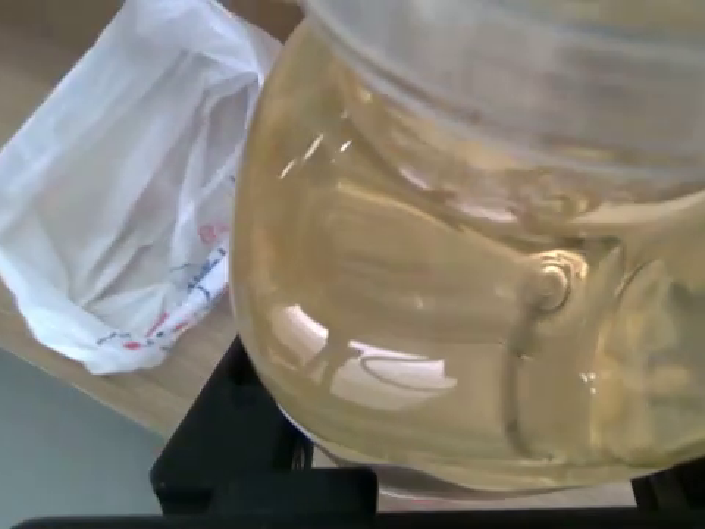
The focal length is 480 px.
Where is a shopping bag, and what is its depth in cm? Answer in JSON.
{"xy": [103, 252], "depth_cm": 46.5}
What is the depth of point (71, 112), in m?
0.42
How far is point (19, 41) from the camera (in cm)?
61.4
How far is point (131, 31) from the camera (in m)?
0.43
